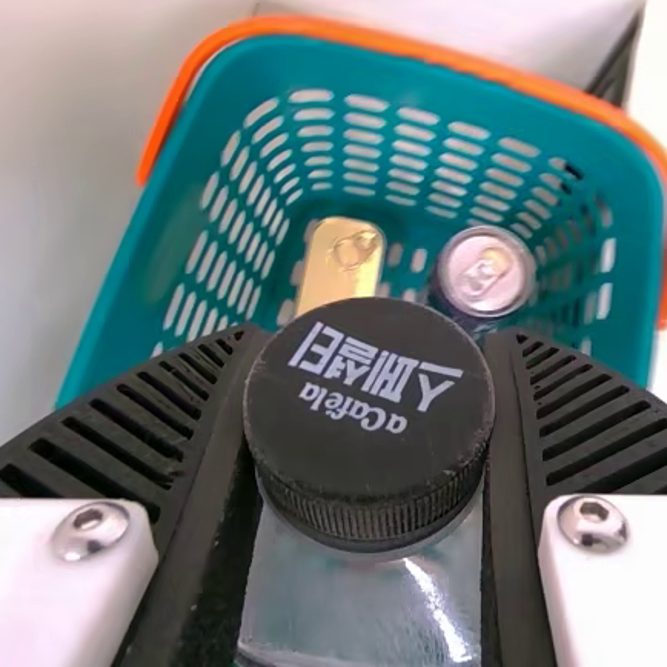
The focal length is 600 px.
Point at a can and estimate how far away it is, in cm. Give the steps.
Location: (483, 271)
Endpoints: (442, 249), (521, 305)
Apparent size = √((521 − 442)² + (305 − 249)²) = 97 px
Real size ≈ 5.6 cm
Distance = focal length × real size ÷ apparent size = 600 × 5.6 ÷ 97 = 34.6 cm
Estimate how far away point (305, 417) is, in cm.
9.3
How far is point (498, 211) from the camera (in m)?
0.46
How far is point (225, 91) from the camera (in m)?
0.32
